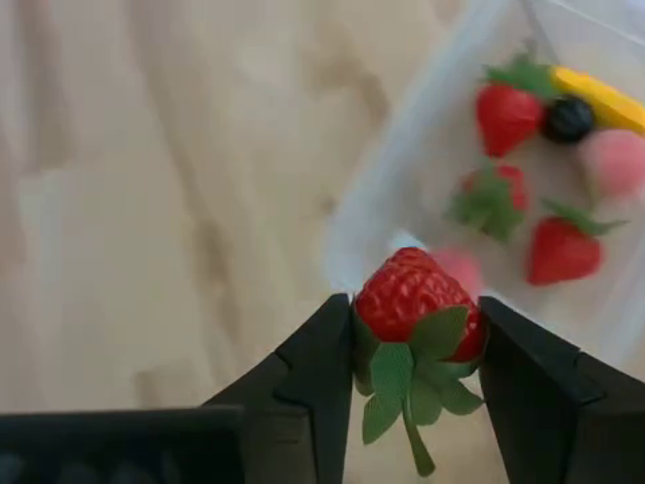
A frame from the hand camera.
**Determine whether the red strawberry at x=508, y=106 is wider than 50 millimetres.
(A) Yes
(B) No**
B

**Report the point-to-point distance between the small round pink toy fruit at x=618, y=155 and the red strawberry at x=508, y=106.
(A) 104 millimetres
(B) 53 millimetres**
B

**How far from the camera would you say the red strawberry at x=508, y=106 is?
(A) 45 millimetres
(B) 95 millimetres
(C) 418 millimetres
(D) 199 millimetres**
D

